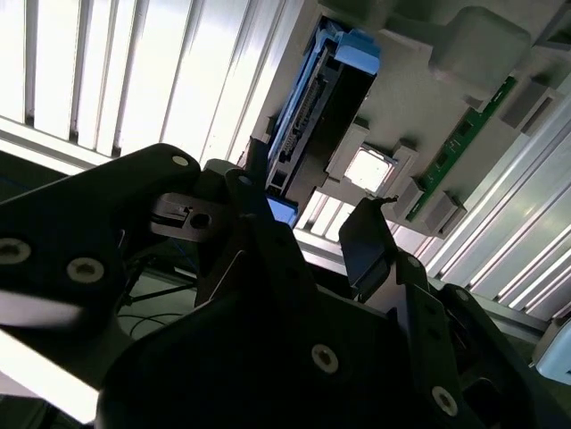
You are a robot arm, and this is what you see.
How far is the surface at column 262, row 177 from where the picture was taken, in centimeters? 12.4 cm.
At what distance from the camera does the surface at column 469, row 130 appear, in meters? 0.273 m.
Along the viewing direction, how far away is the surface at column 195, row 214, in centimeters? 10.4 cm.
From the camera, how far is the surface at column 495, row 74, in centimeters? 14.2 cm.
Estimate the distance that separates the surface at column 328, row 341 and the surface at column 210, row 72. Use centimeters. 26.6 cm.
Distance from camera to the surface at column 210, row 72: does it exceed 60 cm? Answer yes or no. No.
